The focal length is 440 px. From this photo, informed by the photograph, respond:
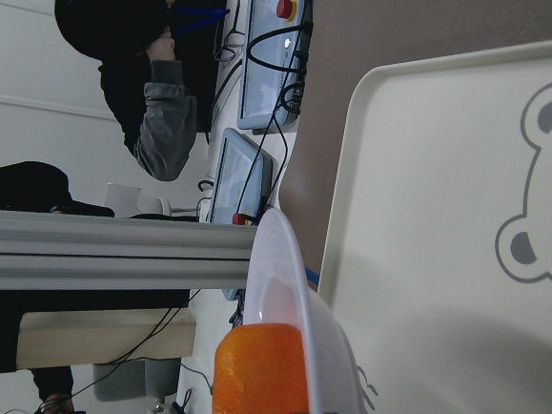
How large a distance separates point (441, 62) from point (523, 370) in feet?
0.601

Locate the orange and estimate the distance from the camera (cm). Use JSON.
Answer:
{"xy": [259, 379], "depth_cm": 16.2}

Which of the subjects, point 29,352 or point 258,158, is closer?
point 258,158

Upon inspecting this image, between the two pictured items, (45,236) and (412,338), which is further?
(45,236)

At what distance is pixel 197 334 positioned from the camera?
106.6 cm

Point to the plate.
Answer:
[282, 278]

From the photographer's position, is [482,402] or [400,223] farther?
[400,223]

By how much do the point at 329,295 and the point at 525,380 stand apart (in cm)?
18.0

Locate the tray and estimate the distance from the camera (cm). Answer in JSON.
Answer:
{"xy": [429, 212], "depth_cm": 28.7}

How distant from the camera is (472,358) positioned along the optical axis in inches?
9.83

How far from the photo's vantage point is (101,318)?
1.076m

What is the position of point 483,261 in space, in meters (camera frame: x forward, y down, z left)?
(0.248, 0.031, -0.117)

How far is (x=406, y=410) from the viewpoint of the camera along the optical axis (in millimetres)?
292

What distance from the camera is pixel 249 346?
17.2cm

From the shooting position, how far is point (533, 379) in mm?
217

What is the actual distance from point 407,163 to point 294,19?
428mm

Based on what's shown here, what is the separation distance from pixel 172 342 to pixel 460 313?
0.961m

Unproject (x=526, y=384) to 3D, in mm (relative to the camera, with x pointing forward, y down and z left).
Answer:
(219, 89, -125)

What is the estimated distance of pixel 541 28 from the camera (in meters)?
0.229

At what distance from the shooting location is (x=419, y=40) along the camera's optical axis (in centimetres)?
31.1
